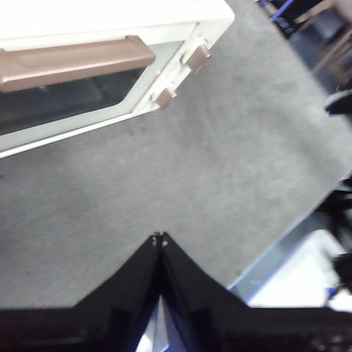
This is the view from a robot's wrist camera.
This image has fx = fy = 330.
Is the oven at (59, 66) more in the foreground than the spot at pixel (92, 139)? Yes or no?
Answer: yes
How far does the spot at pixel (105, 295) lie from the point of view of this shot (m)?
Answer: about 0.083 meters
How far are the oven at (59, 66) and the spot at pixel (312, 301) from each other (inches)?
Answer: about 20.0 inches
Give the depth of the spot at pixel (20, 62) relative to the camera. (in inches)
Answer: about 8.2 inches
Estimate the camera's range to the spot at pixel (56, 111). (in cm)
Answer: about 34.1 centimeters
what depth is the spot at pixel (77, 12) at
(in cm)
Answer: about 23.8 centimeters
